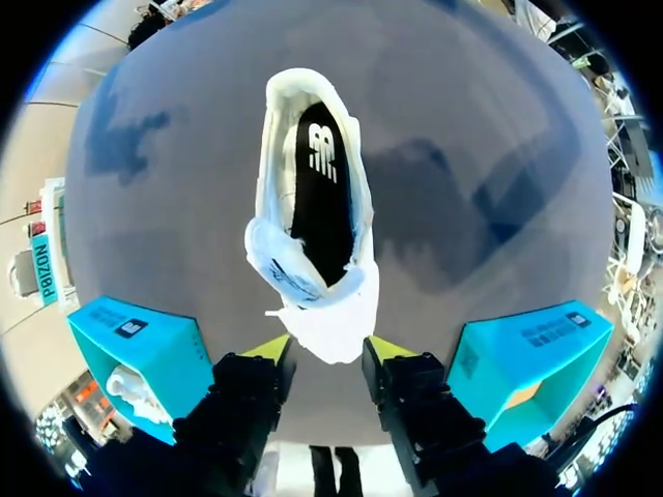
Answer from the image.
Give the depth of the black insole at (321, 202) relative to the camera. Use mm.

205 mm.

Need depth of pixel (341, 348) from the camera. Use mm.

208 mm.

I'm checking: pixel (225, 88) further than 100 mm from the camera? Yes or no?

Yes.

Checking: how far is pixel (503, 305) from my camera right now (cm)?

25 cm.

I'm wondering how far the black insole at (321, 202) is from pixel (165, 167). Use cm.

26 cm.

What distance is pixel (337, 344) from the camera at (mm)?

205 mm.

